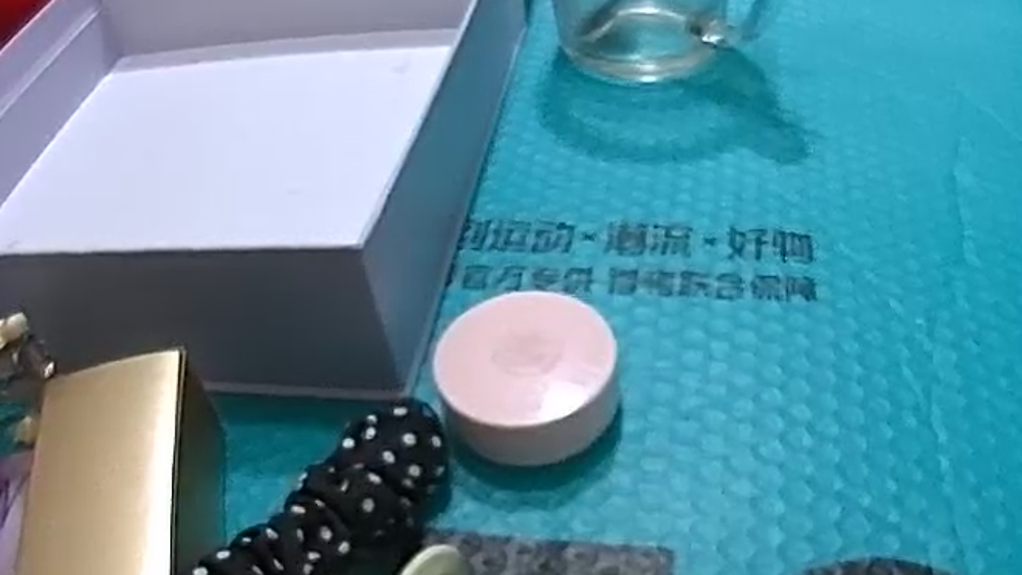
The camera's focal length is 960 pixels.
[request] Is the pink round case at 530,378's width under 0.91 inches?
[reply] no
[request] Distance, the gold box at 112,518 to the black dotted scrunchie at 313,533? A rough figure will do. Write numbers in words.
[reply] two inches
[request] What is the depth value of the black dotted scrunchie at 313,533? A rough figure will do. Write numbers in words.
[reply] eight inches
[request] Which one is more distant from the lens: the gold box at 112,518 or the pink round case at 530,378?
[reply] the pink round case
